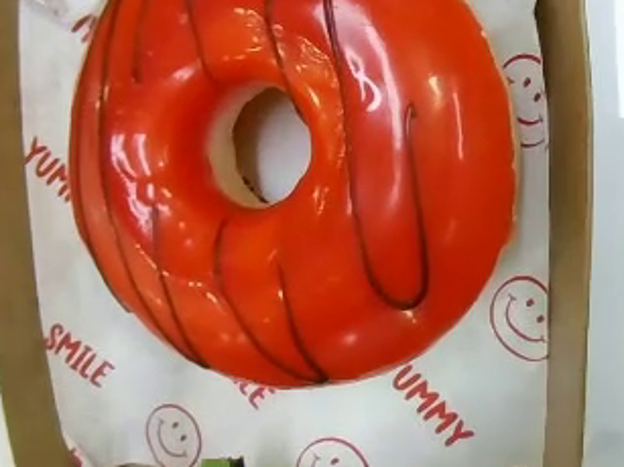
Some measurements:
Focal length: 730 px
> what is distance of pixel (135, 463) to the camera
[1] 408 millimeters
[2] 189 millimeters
[2]
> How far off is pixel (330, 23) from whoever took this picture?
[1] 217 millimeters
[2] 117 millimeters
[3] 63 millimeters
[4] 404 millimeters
[2]
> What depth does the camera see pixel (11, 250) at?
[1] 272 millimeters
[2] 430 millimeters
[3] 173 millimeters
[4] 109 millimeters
[3]
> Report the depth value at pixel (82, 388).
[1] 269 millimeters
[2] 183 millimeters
[2]
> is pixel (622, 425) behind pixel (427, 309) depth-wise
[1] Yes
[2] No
[1]
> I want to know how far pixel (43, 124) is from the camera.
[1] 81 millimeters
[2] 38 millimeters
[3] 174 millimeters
[3]
